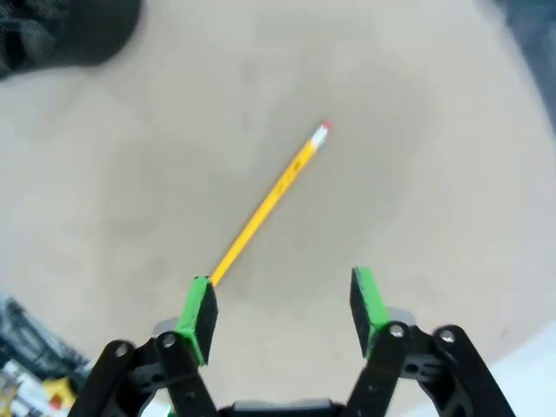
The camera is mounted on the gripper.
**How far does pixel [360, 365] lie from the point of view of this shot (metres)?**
0.332m

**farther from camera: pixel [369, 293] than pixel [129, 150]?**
No

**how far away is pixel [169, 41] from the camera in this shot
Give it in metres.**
0.180m

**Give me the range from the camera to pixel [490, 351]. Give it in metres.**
0.333m

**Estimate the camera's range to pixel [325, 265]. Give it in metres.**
0.261m

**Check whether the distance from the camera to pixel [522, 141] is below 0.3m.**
Yes

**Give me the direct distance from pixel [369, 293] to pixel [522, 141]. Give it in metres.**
0.208m

